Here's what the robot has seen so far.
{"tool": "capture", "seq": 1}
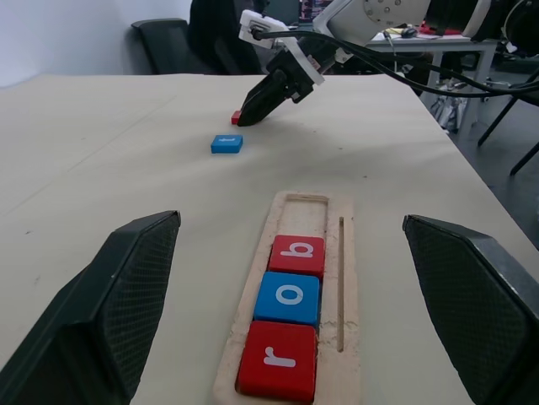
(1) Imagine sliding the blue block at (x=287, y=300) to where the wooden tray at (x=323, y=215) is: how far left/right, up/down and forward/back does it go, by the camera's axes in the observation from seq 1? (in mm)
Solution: right: 28, up: 38 and forward: 73
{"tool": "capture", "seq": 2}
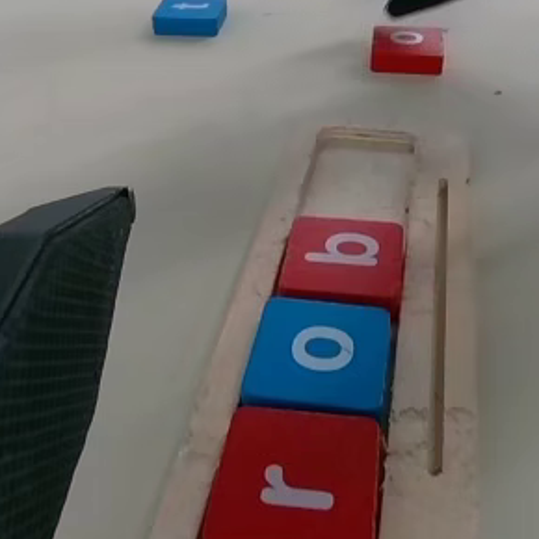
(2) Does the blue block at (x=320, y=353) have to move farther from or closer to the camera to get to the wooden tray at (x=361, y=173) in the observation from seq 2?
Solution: farther
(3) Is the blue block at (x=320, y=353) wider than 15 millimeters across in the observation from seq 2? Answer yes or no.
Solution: Yes.
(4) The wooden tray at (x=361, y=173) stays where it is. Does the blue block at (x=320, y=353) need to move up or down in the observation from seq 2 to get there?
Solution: up
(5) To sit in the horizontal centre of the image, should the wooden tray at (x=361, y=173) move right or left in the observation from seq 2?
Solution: left
